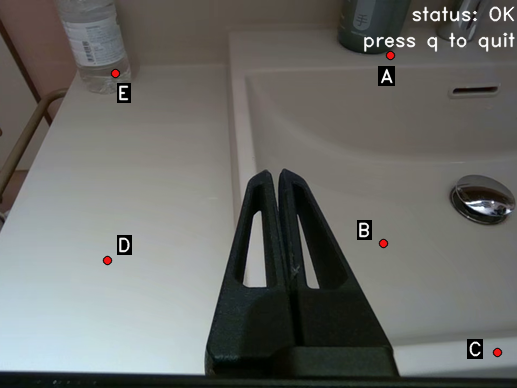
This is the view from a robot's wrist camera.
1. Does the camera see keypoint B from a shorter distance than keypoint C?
No.
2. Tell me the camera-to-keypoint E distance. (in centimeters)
~45.0 centimetres.
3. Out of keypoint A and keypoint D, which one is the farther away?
Keypoint A.
